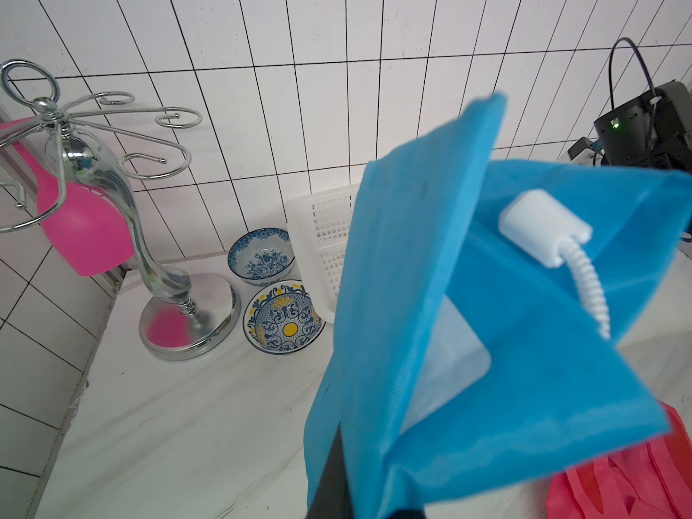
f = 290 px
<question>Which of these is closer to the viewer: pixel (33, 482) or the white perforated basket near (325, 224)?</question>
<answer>Pixel (33, 482)</answer>
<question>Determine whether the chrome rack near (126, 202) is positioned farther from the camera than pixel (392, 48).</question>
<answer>No</answer>
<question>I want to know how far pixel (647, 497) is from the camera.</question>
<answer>Approximately 320 mm</answer>
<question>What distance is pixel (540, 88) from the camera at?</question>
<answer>Approximately 536 mm</answer>
